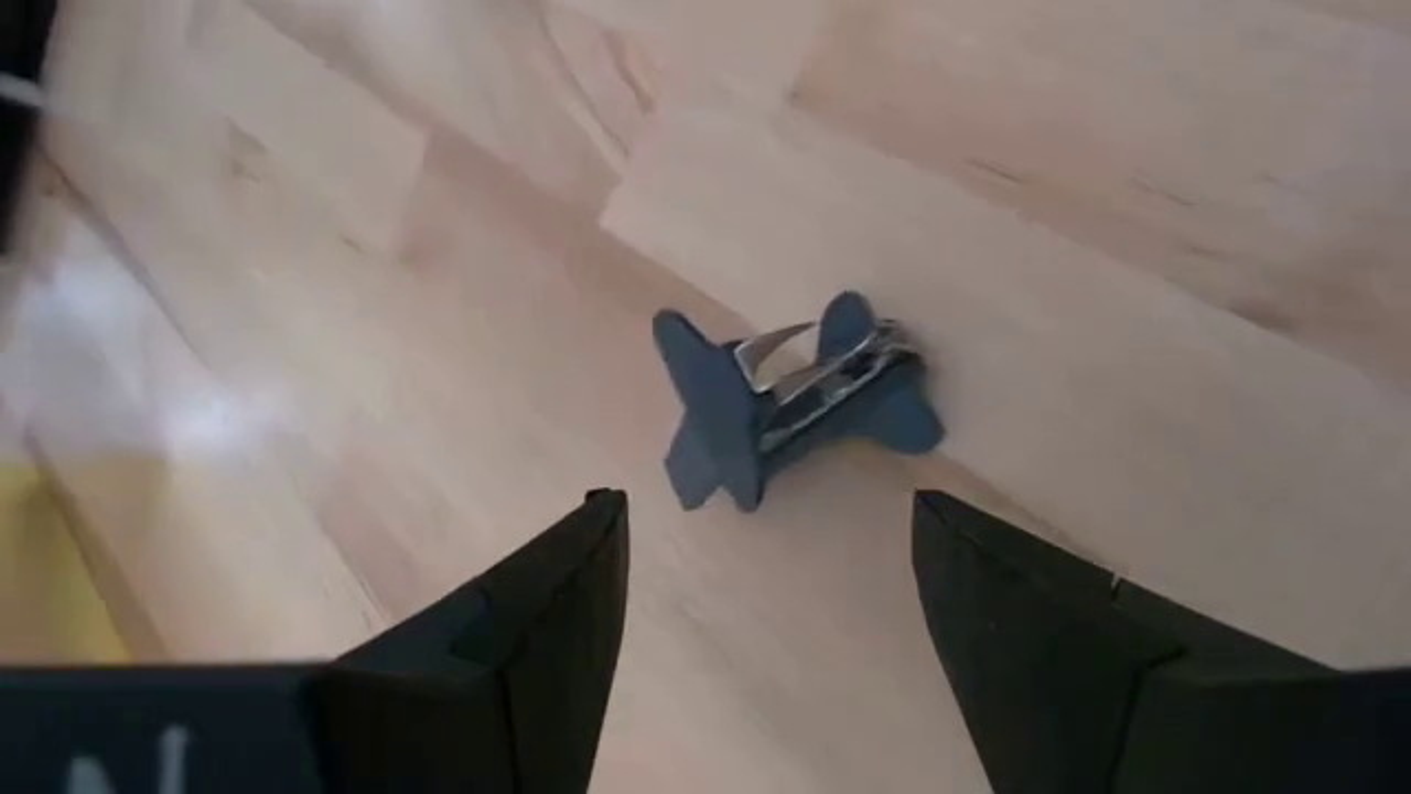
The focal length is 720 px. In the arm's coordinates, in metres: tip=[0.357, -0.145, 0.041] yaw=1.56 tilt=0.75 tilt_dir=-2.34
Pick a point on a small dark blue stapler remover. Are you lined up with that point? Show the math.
Small dark blue stapler remover: at (757, 420)
Where the gripper would land if lowered vertically: (882, 522)
Offset right in the image ≈ -0.004 m
Offset up in the image ≈ 0.018 m
Image right, in the arm's axes = (cos(yaw), sin(yaw)) = (cos(1.56), sin(1.56)) = (0.011, 1.000)
Image up, in the arm's axes = (-sin(yaw), cos(yaw)) = (-1.000, 0.011)
Move = offset right × image right + offset up × image up = -0.004 × (0.011, 1.000) + 0.018 × (-1.000, 0.011) = (-0.018, -0.004) m
New position = tip + move = (0.357, -0.145) + (-0.018, -0.004) = (0.339, -0.149) m
Distance to move = √((-0.018)² + (-0.004)²) = 0.018 m
Lined up (within 0.02 m)? 0.018 < 0.02, so yes
